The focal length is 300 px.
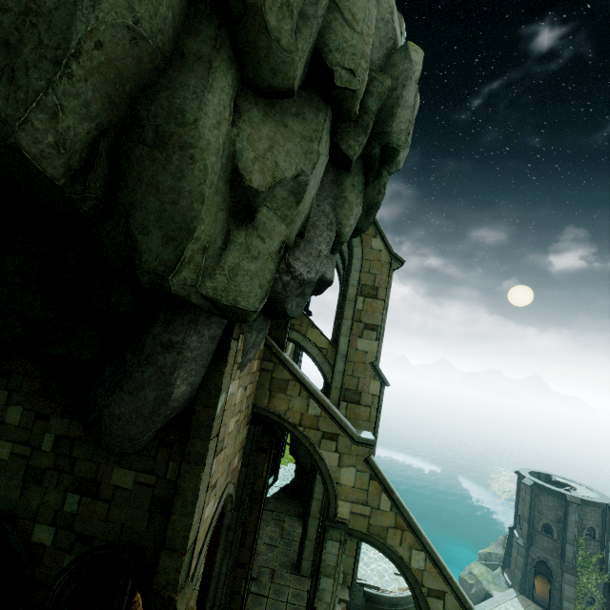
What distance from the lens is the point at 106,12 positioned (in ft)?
13.9

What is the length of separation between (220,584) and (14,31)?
14780mm

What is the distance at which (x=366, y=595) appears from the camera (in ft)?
45.7

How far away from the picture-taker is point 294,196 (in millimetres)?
7027

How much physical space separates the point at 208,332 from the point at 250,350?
183 centimetres

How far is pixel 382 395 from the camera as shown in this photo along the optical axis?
49.5ft

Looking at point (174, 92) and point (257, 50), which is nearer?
point (174, 92)

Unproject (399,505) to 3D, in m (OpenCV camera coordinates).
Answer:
(3.22, 6.81, 10.36)

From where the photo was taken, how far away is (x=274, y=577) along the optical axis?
13.6 meters

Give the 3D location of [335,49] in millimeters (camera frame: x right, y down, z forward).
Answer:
(649, -5536, 6598)

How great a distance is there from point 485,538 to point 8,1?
90.8 meters

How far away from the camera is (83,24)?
4109 millimetres

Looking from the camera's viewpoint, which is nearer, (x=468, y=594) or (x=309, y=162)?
(x=309, y=162)

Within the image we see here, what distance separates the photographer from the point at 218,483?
329 inches

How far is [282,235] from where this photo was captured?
6.79m

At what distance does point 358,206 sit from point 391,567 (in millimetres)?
18131

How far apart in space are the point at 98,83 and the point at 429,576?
50.3ft

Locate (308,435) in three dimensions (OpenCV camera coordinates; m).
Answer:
(0.12, 4.66, 10.93)

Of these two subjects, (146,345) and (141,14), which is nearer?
(141,14)

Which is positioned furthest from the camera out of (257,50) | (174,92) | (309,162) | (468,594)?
(468,594)

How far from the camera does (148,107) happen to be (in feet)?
17.5

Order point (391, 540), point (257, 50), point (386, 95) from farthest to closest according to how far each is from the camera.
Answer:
point (391, 540) → point (386, 95) → point (257, 50)

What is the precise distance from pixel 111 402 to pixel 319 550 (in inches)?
345
